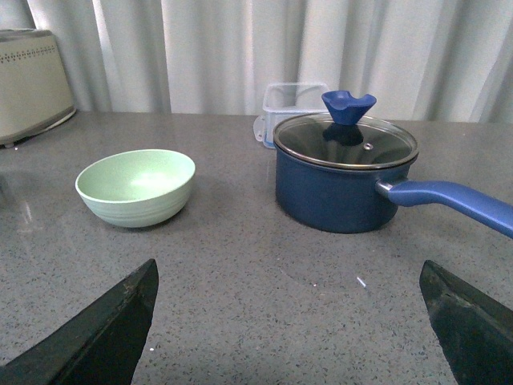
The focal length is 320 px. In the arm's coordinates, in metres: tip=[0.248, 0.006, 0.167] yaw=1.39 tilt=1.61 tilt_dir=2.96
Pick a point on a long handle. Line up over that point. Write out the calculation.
Long handle: at (452, 202)
Spot straight below the gripper: below the image
Offset right in the image: about 0.154 m
Offset up in the image: about 0.154 m
Image right, in the arm's axes = (cos(yaw), sin(yaw)) = (cos(1.39), sin(1.39)) = (0.180, 0.984)
Image up, in the arm's axes = (-sin(yaw), cos(yaw)) = (-0.984, 0.180)
Move = offset right * image right + offset up * image up = 0.154 * (0.180, 0.984) + 0.154 * (-0.984, 0.180) = (-0.124, 0.179) m
New position = tip + move = (0.248, 0.006) + (-0.124, 0.179) = (0.124, 0.185) m
Length of the move = sqrt((-0.124)^2 + 0.179^2) = 0.218 m
Lined up before the move (within 0.02 m)? 0.218 >= 0.02, so no
